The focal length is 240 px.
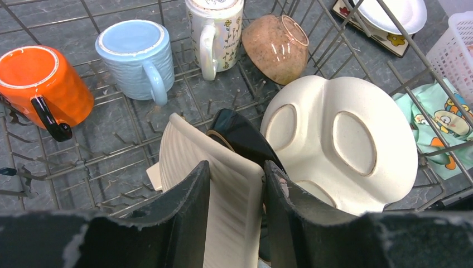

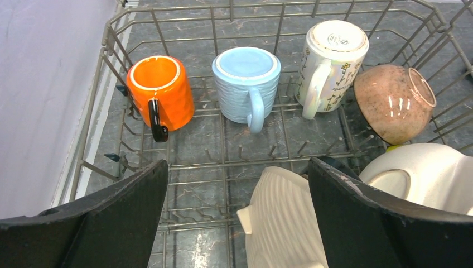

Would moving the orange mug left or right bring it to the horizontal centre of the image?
right
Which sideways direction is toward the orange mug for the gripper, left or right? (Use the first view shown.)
left
